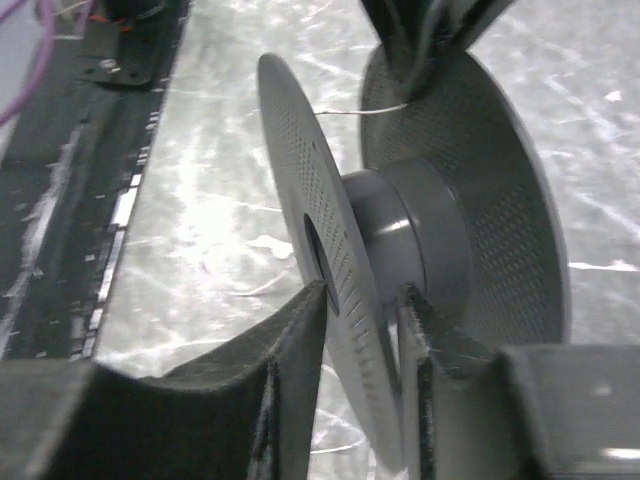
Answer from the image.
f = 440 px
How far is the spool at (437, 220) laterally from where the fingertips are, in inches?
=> Right by 1.3 in
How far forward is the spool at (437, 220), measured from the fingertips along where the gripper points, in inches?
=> 2.0 in
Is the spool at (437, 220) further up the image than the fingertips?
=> Yes
